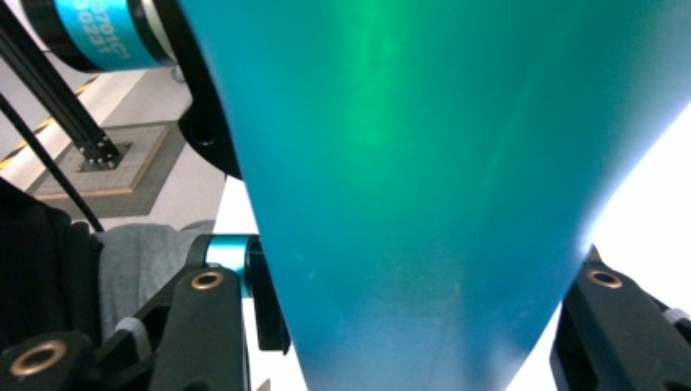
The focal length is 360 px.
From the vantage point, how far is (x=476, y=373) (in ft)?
0.236

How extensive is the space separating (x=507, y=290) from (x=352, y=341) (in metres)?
0.029

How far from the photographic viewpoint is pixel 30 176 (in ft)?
5.523

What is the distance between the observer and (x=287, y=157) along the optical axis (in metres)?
0.044

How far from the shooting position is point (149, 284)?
337 mm

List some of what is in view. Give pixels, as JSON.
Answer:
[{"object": "blue anodised cylinder", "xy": [101, 36]}]

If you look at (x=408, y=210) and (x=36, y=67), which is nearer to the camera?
(x=408, y=210)

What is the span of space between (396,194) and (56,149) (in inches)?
85.73

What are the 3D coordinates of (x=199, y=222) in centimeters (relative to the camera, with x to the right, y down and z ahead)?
(-17.1, 3.3, 41.7)

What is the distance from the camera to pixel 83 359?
0.179 ft

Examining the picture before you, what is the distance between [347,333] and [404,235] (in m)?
0.028

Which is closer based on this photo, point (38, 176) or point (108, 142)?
point (108, 142)

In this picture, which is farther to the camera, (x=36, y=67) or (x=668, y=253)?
(x=36, y=67)

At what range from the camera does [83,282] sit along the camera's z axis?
31.2 cm

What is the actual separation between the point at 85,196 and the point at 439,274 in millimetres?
1802

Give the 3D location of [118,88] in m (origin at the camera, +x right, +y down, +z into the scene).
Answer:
(-1.416, -0.662, 2.196)

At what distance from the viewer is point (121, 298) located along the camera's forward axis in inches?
12.75

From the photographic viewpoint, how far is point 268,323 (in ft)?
0.295
